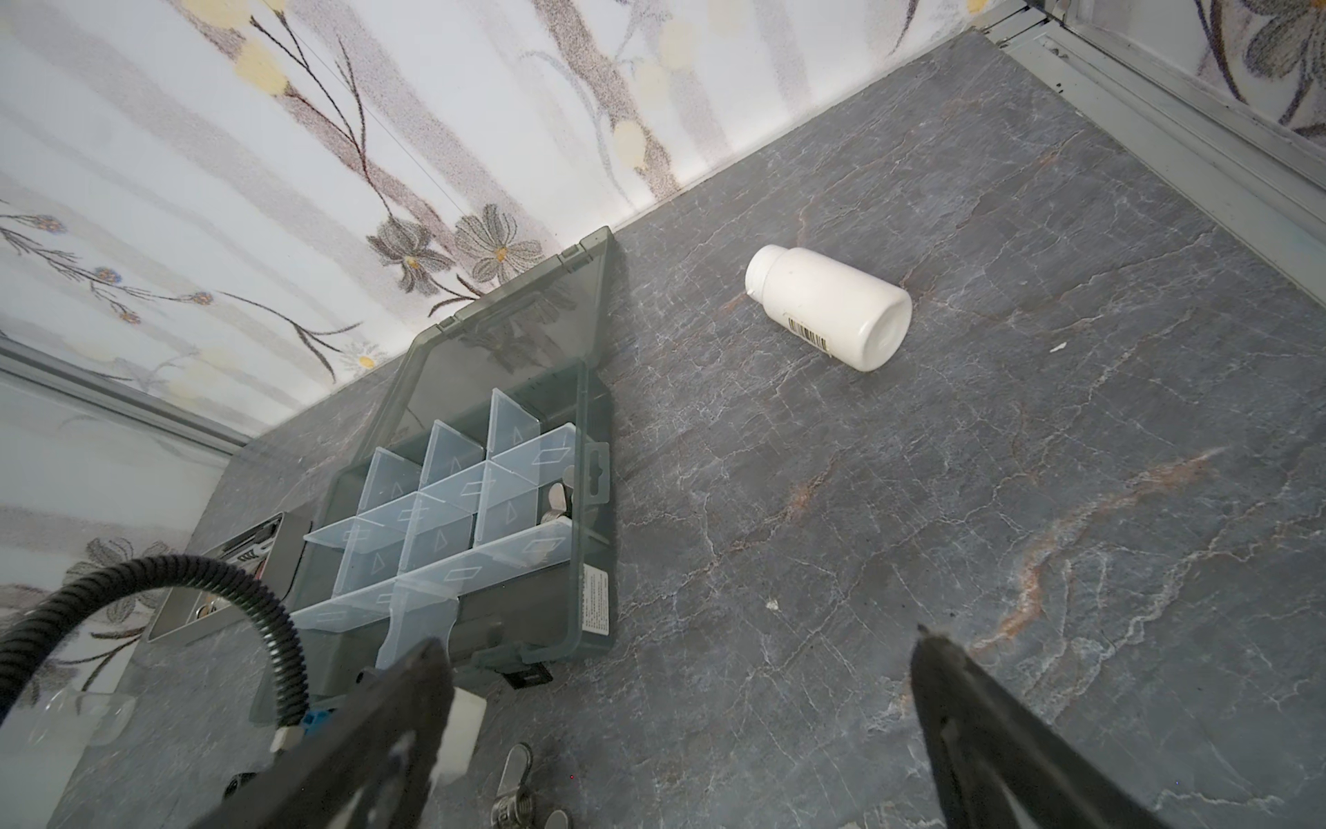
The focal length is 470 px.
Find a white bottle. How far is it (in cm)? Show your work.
Pixel: (826, 300)
Edge pixels: (749, 263), (901, 340)
Apparent size = √((901 − 749)² + (340 − 263)²) = 170 px
Physical size ≈ 11.0 cm
Depth = focal length × physical size / apparent size = 470 × 11.0 / 170 = 30.4 cm
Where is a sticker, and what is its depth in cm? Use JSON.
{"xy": [596, 579], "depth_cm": 28.9}
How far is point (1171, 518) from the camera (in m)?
0.198
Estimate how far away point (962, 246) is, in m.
0.305
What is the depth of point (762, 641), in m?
0.251
